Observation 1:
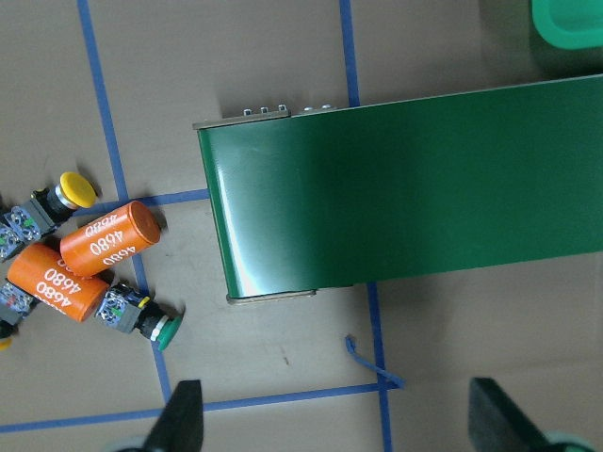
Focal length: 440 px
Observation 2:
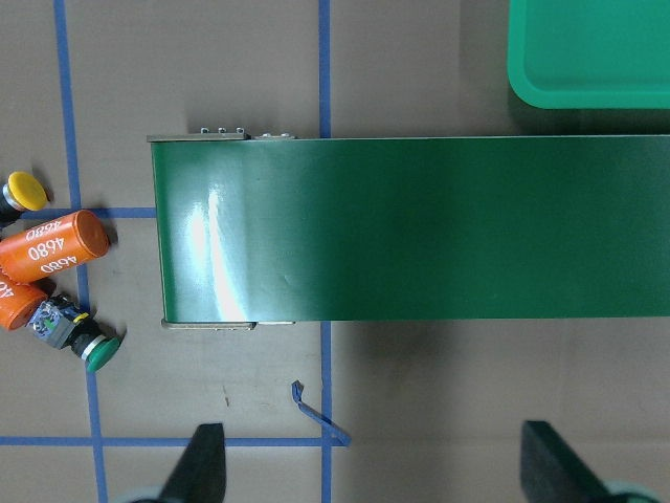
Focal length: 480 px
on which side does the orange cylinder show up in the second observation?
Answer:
Left
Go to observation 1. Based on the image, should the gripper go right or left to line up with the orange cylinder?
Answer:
Left
